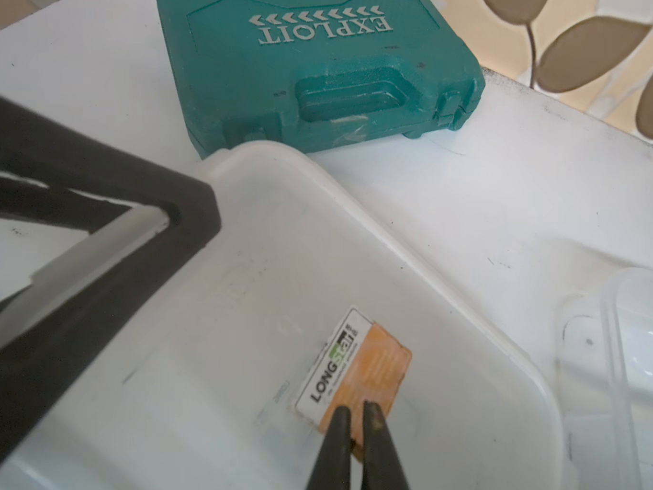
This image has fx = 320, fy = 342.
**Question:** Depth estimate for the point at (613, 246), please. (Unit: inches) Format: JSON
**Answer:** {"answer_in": 10.5}

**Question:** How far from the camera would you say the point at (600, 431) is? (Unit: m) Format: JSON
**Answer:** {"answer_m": 0.195}

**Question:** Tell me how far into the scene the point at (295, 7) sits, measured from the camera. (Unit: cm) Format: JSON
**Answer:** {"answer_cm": 27.7}

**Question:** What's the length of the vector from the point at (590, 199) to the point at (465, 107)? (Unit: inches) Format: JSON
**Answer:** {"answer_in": 5.9}

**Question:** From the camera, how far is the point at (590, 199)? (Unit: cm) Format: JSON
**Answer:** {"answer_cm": 29.2}

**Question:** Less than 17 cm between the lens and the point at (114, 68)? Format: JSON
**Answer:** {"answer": false}

